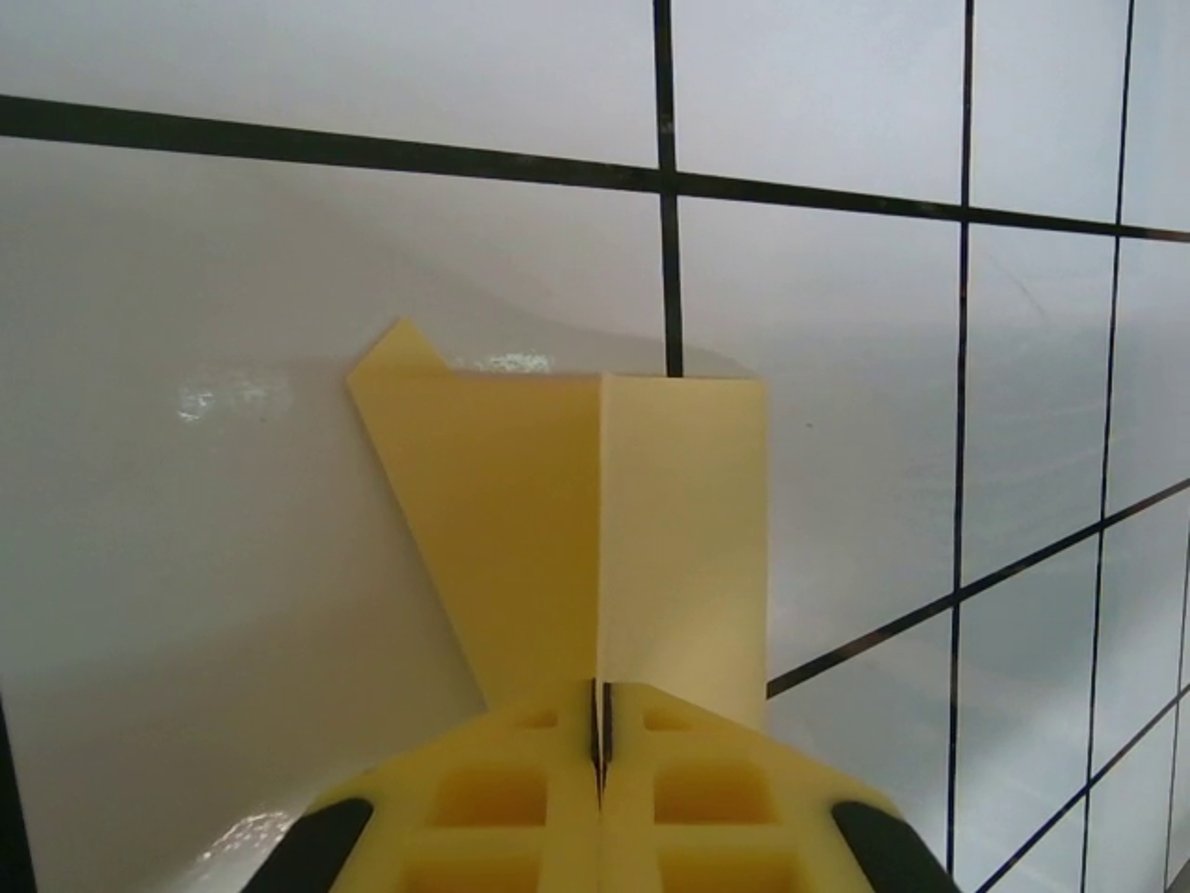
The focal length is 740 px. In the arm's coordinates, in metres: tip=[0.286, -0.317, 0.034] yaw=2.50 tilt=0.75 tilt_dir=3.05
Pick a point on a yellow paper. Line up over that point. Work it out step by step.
Yellow paper: pixel (558, 505)
Where the gripper would land: (507, 664)
Gap right in the image ≈ 0.009 m
Gap up in the image ≈ 0.023 m
Image right, in the arm's axes = (cos(yaw), sin(yaw)) = (cos(2.50), sin(2.50)) = (-0.801, 0.598)
Image up, in the arm's axes = (-sin(yaw), cos(yaw)) = (-0.598, -0.801)
Move = gap right × image right + gap up × image up = 0.009 × (-0.801, 0.598) + 0.023 × (-0.598, -0.801) = (-0.021, -0.013) m
Goal = tip + move = (0.286, -0.317) + (-0.021, -0.013) = (0.265, -0.330) m
Length of the move = √((-0.021)² + (-0.013)²) = 0.025 m
Lined up already (within 0.02 m)? 0.025 ≥ 0.02, so no
